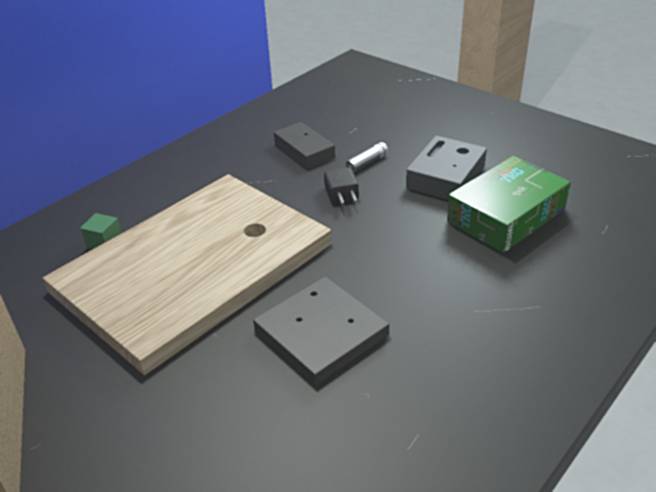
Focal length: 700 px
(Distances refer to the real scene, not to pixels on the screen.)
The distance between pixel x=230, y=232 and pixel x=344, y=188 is 12.3 cm.
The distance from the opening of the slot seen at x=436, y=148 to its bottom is 0.7 cm.
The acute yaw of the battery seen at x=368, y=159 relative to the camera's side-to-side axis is 43 degrees.
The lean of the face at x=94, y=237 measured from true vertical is 1 degree.
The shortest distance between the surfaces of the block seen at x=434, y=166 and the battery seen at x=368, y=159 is 4.2 cm.
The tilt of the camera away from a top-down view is 51 degrees.
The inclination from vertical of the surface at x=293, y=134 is 90 degrees.
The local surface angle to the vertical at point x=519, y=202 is 90 degrees.
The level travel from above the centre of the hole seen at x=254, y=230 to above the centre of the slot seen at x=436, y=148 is 21.5 cm.
